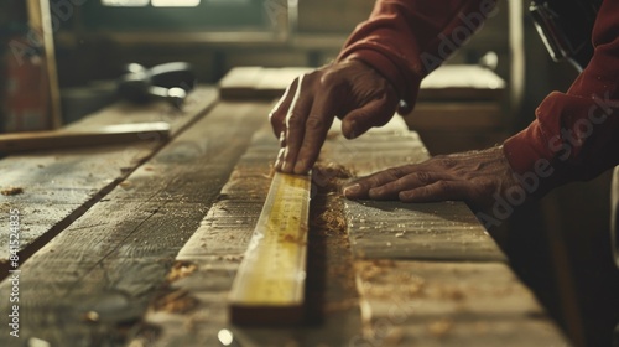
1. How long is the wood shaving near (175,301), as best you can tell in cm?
3.8 cm
